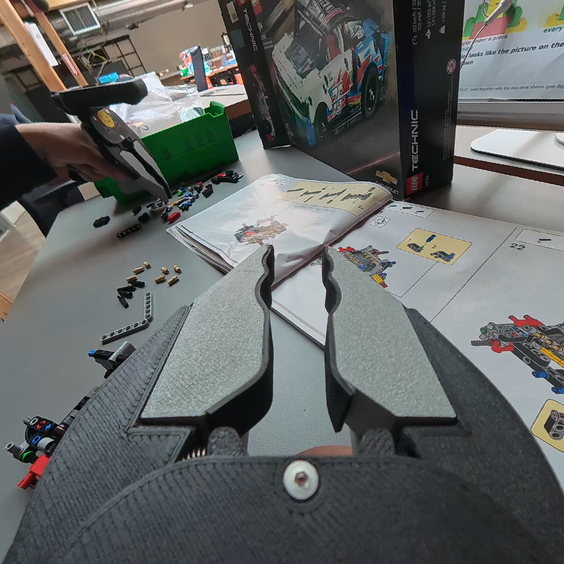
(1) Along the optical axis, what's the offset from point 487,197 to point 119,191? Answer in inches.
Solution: Taking point 487,197 as the reference, point 119,191 is farther away by 12.7in.
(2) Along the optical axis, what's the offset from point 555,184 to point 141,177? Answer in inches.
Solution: Taking point 555,184 as the reference, point 141,177 is farther away by 8.5in.
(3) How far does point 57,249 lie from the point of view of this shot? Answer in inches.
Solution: Point 57,249 sits 21.5in from the camera.
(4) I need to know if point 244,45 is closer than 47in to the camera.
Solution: Yes.
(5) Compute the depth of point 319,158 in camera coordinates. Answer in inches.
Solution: Point 319,158 sits 19.8in from the camera.
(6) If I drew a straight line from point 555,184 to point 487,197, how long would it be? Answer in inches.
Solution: Taking depth into account, point 555,184 and point 487,197 are 2.4in apart.
